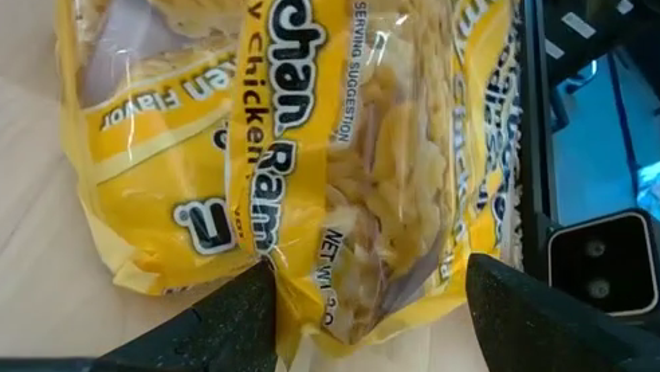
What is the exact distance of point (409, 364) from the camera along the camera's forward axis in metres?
0.163

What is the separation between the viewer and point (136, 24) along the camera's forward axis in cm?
12.9

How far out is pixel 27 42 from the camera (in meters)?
0.144

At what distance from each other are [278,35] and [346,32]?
1.4 cm

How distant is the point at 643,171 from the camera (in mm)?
2131

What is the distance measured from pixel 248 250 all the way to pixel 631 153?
8.629 feet

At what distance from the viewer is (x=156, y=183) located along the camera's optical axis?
4.58 inches

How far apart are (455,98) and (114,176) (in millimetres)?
90

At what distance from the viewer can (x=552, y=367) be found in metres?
0.069

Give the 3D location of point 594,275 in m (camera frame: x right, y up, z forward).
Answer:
(0.111, -0.038, 0.178)

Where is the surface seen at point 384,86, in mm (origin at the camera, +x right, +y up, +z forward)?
(11, 20, 88)

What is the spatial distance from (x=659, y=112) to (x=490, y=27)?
3196 mm

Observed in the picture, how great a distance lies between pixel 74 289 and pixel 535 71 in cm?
29.3

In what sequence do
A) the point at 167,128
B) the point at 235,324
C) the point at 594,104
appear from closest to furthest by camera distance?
1. the point at 235,324
2. the point at 167,128
3. the point at 594,104

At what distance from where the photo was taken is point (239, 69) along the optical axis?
95mm

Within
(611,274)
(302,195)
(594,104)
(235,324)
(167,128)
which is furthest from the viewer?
(594,104)

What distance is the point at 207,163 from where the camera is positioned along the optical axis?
0.118 metres

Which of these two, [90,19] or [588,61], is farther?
[588,61]

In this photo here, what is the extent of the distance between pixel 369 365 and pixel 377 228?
84 mm

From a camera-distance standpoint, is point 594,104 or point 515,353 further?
point 594,104

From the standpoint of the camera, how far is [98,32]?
4.96 inches

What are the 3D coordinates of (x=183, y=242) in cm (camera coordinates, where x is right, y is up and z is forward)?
(-3.9, -1.5, 11.6)

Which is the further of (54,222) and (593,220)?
(593,220)
